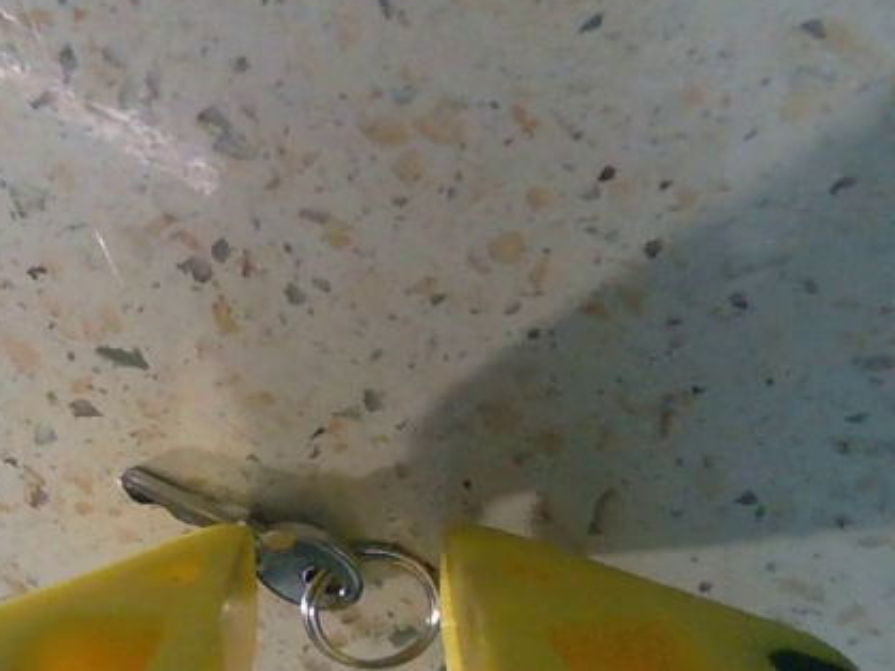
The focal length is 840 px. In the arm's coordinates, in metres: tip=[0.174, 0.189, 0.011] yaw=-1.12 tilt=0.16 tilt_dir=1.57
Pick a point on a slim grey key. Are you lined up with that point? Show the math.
Slim grey key: at (208, 503)
Where the gripper would land: (349, 548)
Offset right in the picture ≈ -0.017 m
Offset up in the picture ≈ 0.003 m
Picture right, in the arm's axes = (cos(yaw), sin(yaw)) = (cos(-1.12), sin(-1.12)) = (0.436, -0.900)
Picture up, in the arm's axes = (-sin(yaw), cos(yaw)) = (0.900, 0.436)
Move = offset right × picture right + offset up × picture up = -0.017 × (0.436, -0.900) + 0.003 × (0.900, 0.436) = (-0.005, 0.017) m
New position = tip + move = (0.174, 0.189) + (-0.005, 0.017) = (0.169, 0.206) m
Distance to move = √((-0.005)² + 0.017²) = 0.018 m
Lined up (within 0.02 m)? 0.018 < 0.02, so yes
